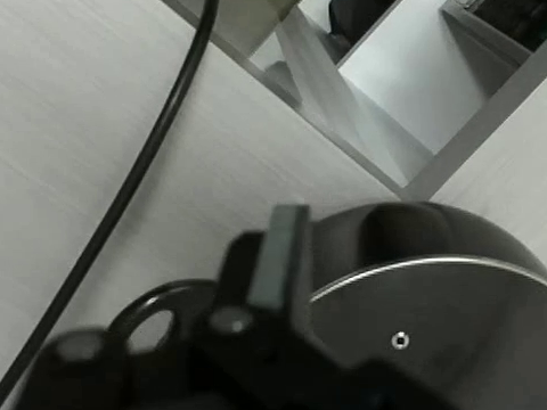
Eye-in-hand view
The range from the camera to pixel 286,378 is 10.6 cm.
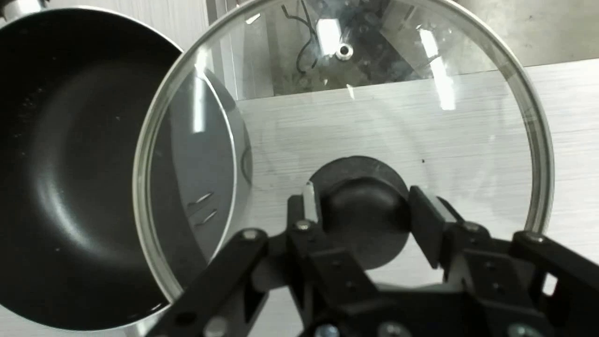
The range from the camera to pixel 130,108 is 36.0 cm.
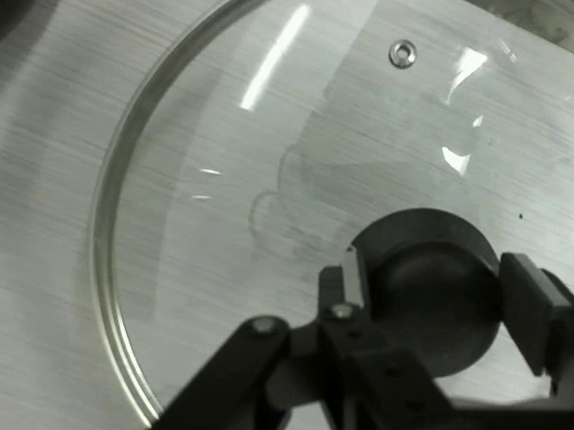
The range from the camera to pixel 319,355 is 11.8 cm.
